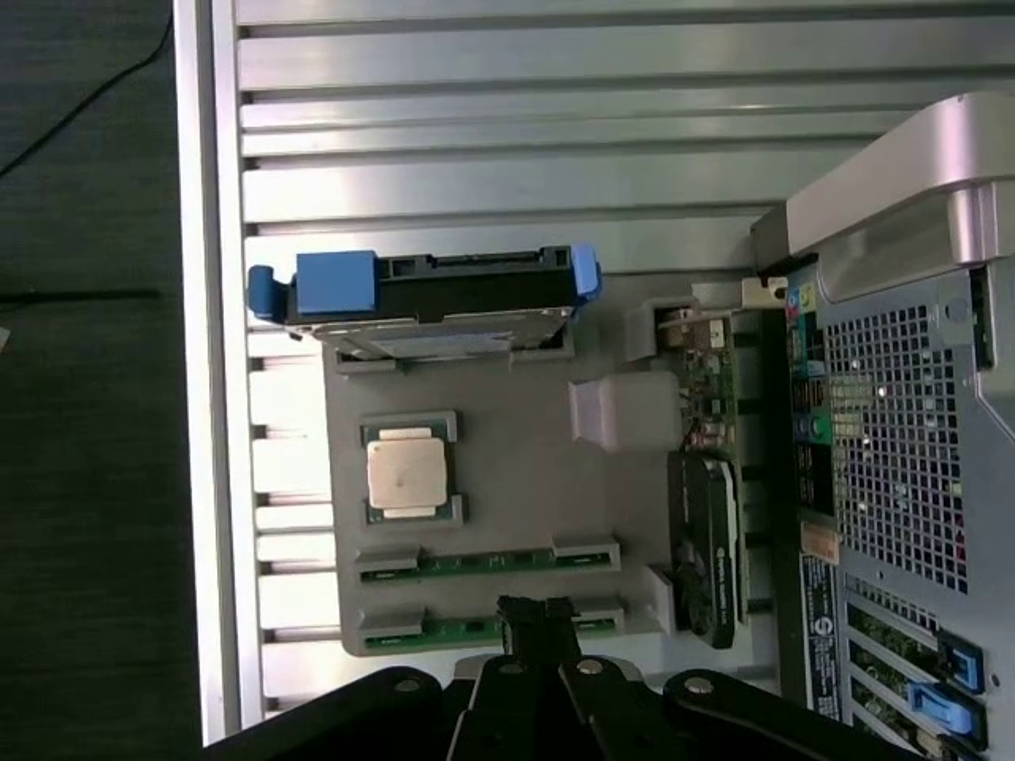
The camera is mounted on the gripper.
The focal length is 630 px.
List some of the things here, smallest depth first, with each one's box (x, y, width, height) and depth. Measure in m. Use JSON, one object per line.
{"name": "green circuit board", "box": [847, 606, 90, 66], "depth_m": 0.284}
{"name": "green circuit board", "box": [852, 680, 66, 67], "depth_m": 0.292}
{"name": "black graphics card", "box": [669, 450, 70, 198], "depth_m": 0.297}
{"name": "green circuit board", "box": [661, 317, 76, 144], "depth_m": 0.315}
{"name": "green circuit board", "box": [850, 642, 57, 56], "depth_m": 0.318}
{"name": "green circuit board", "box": [365, 617, 250, 35], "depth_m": 0.346}
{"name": "green circuit board", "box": [360, 549, 251, 34], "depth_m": 0.348}

